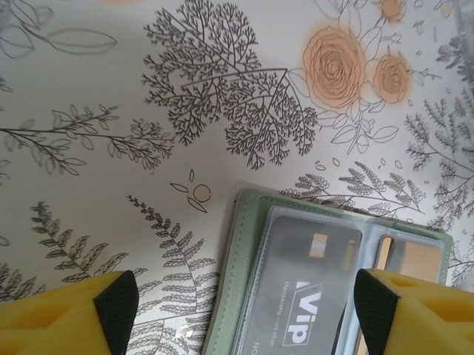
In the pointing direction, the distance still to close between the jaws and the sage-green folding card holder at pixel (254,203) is 4 centimetres.
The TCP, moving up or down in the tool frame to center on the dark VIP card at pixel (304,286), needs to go 3 centimetres down.
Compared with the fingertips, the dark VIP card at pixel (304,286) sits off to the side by 3 centimetres to the right.
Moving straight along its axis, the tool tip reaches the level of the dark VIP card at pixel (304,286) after 3 centimetres.
